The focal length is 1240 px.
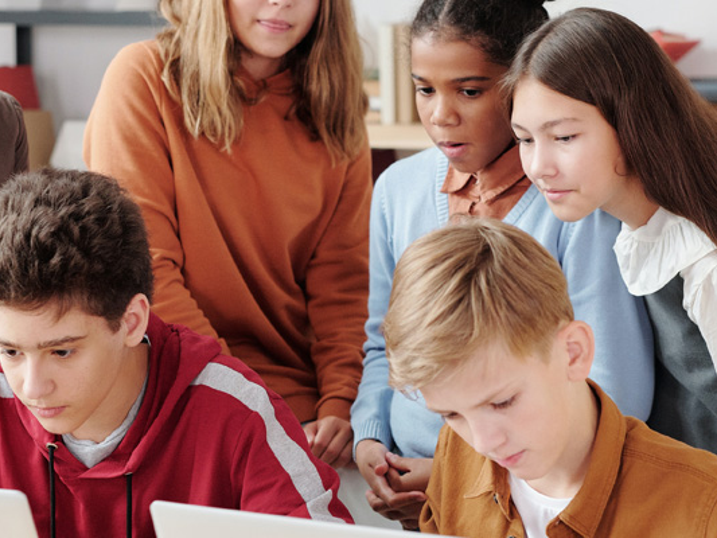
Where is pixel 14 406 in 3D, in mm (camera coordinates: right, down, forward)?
(-407, 163, 1465)

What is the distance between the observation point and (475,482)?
54.3 inches

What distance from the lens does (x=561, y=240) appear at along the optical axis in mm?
1587

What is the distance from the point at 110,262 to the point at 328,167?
626 mm

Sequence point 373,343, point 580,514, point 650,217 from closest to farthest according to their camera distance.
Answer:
point 580,514 → point 650,217 → point 373,343

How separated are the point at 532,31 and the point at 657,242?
335 mm

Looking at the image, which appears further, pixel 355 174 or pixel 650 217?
pixel 355 174

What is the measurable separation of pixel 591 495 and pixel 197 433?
459 millimetres

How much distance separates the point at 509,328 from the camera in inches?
48.1

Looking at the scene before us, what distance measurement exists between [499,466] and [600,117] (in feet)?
1.35

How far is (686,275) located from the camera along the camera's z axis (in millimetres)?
1404

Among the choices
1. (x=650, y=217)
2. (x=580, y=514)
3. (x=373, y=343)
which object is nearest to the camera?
(x=580, y=514)

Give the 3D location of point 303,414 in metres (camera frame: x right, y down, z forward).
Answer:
(-0.08, 0.22, 1.88)

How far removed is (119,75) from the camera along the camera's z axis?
183 centimetres

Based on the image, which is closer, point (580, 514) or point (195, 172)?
point (580, 514)

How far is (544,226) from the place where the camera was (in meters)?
1.59

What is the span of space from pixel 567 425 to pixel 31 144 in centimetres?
239

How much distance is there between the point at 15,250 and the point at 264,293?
0.64 meters

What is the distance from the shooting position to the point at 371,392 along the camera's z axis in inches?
70.4

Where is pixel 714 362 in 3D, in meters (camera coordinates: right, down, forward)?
(0.40, 0.10, 1.40)

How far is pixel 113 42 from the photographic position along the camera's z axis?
3430 millimetres

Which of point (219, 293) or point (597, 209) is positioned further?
point (219, 293)

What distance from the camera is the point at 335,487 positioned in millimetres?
1410
